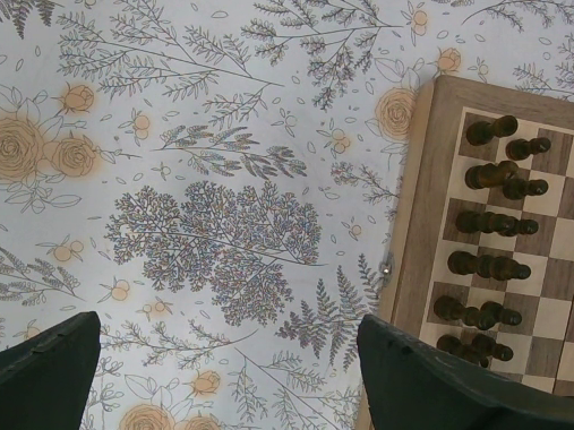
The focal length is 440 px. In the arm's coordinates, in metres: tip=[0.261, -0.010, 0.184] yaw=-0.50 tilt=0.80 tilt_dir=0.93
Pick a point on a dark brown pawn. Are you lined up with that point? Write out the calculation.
Dark brown pawn: pixel (485, 175)
Spot straight below the gripper: (193, 273)
Gap right in the picture ≈ 0.194 m
Gap up in the picture ≈ 0.071 m
Picture right, in the arm's axes = (cos(yaw), sin(yaw)) = (cos(-0.50), sin(-0.50)) = (0.878, -0.479)
Picture up, in the arm's axes = (-sin(yaw), cos(yaw)) = (0.479, 0.878)
Move = gap right × picture right + gap up × picture up = 0.194 × (0.878, -0.479) + 0.071 × (0.479, 0.878) = (0.204, -0.031) m
Goal = tip + move = (0.261, -0.010) + (0.204, -0.031) = (0.465, -0.041) m
Length of the move = √(0.204² + (-0.031)²) = 0.206 m
Lined up (within 0.02 m)? 0.206 ≥ 0.02, so no
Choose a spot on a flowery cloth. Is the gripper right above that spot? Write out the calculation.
Flowery cloth: pixel (170, 161)
Spot straight below the gripper: (193, 273)
Gap right in the picture ≈ -0.017 m
Gap up in the picture ≈ 0.079 m
Picture right, in the arm's axes = (cos(yaw), sin(yaw)) = (cos(-0.50), sin(-0.50)) = (0.878, -0.479)
Picture up, in the arm's axes = (-sin(yaw), cos(yaw)) = (0.479, 0.878)
Move = gap right × picture right + gap up × picture up = -0.017 × (0.878, -0.479) + 0.079 × (0.479, 0.878) = (0.023, 0.078) m
Goal = tip + move = (0.261, -0.010) + (0.023, 0.078) = (0.284, 0.068) m
Length of the move = √(0.023² + 0.078²) = 0.081 m
Lined up (within 0.02 m)? 0.081 ≥ 0.02, so no
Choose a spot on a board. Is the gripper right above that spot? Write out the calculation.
Board: pixel (550, 344)
Spot straight below the gripper: (193, 273)
Gap right in the picture ≈ 0.275 m
Gap up in the picture ≈ -0.054 m
Picture right, in the arm's axes = (cos(yaw), sin(yaw)) = (cos(-0.50), sin(-0.50)) = (0.878, -0.479)
Picture up, in the arm's axes = (-sin(yaw), cos(yaw)) = (0.479, 0.878)
Move = gap right × picture right + gap up × picture up = 0.275 × (0.878, -0.479) + (-0.054) × (0.479, 0.878) = (0.216, -0.179) m
Goal = tip + move = (0.261, -0.010) + (0.216, -0.179) = (0.477, -0.189) m
Length of the move = √(0.216² + (-0.179)²) = 0.281 m
Lined up (within 0.02 m)? 0.281 ≥ 0.02, so no
